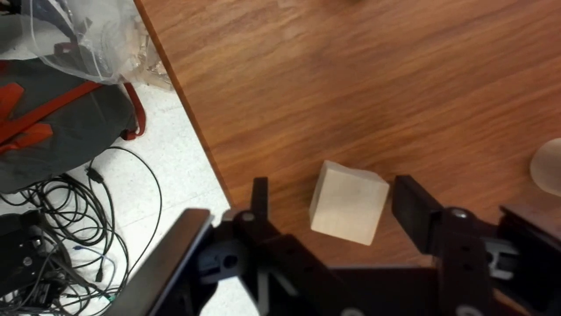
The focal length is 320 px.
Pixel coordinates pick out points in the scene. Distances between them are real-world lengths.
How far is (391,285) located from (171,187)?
931 millimetres

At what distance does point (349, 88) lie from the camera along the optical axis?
175mm

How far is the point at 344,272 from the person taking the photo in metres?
0.094

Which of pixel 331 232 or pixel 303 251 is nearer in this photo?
pixel 303 251

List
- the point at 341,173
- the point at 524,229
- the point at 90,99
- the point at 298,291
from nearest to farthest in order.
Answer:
the point at 298,291
the point at 524,229
the point at 341,173
the point at 90,99

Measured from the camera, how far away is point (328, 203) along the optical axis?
0.149 metres

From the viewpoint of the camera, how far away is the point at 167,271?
0.091 metres

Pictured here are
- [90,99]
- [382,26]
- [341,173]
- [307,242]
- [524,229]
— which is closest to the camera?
[524,229]

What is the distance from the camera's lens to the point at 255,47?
172 mm

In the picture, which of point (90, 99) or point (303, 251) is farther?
point (90, 99)

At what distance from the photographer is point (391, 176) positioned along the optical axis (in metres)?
0.181

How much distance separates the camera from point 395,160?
179 millimetres

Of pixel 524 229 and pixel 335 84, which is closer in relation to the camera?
pixel 524 229

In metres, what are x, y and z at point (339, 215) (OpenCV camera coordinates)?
(0.027, 0.026, 0.150)

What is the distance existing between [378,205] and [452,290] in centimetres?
7.1

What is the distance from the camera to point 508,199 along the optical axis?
0.579ft

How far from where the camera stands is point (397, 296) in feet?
0.283

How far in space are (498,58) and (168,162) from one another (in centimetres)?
89.3

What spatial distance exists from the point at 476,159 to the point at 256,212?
0.421 feet

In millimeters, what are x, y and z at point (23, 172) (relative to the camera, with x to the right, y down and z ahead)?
(-590, 32, 740)

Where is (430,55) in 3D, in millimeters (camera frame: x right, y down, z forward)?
(78, -54, 169)

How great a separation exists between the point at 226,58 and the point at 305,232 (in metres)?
0.108

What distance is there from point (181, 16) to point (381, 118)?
12.2 cm
